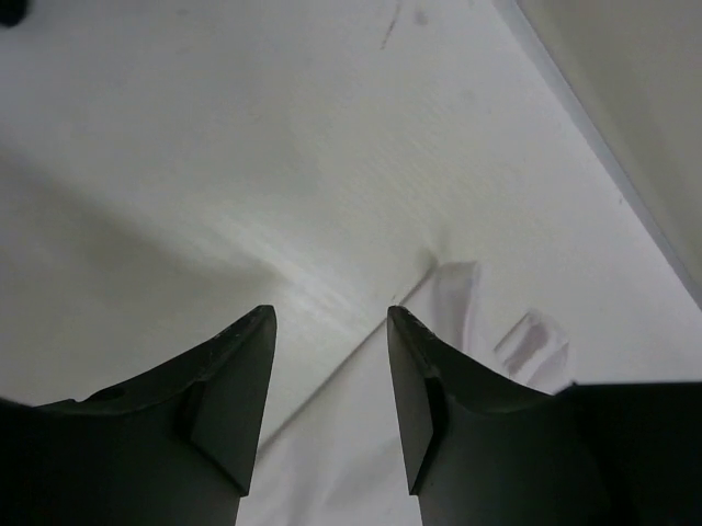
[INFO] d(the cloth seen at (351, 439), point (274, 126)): 16 centimeters
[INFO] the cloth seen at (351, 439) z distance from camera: 23 centimeters
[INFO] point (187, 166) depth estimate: 17 centimeters
